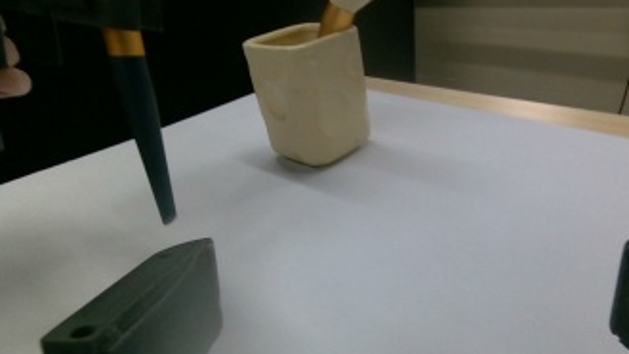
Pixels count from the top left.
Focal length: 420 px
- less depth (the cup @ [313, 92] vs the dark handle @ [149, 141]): dark handle
